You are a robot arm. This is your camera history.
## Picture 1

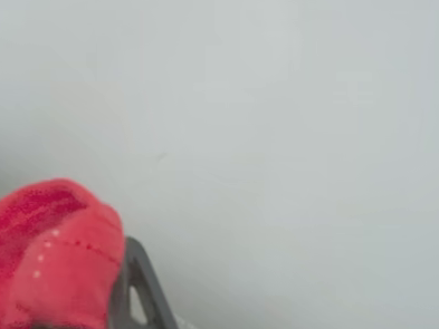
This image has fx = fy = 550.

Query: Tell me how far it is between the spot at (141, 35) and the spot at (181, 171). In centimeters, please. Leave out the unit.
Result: 11.4
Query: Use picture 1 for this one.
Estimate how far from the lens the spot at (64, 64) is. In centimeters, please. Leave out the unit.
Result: 42.5
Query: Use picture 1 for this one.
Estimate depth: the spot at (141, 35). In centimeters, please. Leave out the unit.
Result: 40.1
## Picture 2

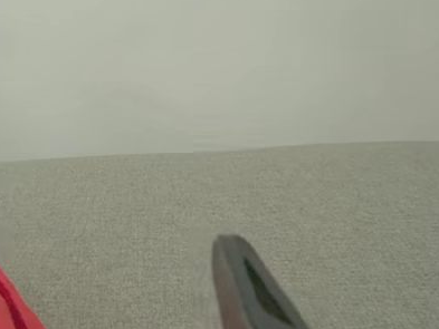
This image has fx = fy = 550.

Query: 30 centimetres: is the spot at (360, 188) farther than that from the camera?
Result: yes
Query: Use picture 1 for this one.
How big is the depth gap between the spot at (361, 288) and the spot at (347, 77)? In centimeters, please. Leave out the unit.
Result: 8.1
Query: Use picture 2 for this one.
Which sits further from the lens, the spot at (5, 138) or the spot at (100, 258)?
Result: spot at (5, 138)
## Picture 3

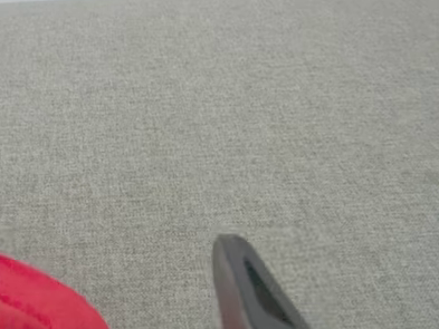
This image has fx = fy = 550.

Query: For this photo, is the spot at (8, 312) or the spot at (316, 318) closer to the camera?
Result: spot at (8, 312)
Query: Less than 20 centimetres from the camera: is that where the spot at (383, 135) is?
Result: no
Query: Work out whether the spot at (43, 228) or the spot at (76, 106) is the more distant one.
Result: spot at (76, 106)
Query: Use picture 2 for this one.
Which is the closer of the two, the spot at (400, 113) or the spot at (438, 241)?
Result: spot at (438, 241)
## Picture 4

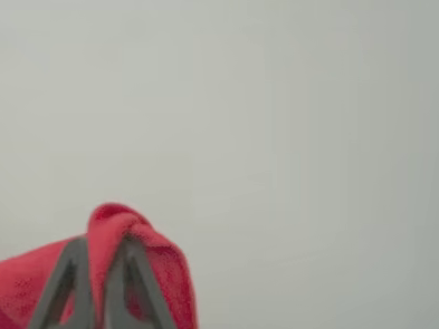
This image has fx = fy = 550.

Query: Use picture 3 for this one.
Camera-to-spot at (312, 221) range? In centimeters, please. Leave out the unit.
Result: 21.7
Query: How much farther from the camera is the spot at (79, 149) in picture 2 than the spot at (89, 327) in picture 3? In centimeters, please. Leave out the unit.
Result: 50.0
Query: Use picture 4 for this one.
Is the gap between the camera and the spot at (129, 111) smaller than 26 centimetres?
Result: no
